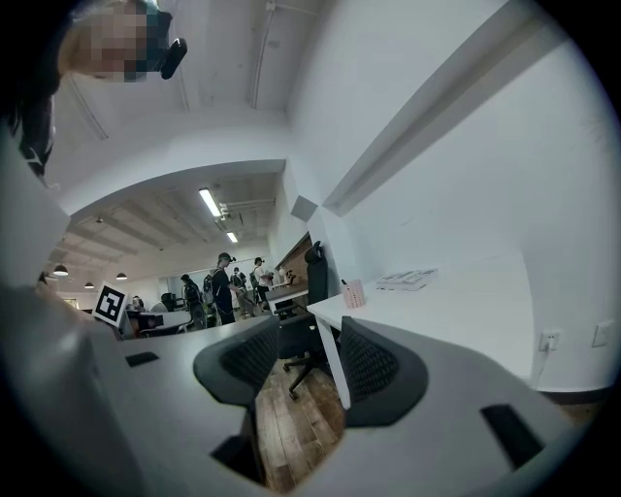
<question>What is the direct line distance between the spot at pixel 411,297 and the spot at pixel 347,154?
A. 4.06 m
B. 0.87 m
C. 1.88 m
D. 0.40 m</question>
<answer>B</answer>
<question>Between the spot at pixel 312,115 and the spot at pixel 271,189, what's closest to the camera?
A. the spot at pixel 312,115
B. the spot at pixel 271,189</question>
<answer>A</answer>
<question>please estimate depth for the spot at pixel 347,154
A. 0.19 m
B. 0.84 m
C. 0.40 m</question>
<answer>B</answer>
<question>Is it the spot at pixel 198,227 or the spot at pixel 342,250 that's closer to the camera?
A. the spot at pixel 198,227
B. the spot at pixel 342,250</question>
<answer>B</answer>
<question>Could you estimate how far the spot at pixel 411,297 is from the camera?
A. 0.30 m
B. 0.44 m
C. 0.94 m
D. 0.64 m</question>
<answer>B</answer>
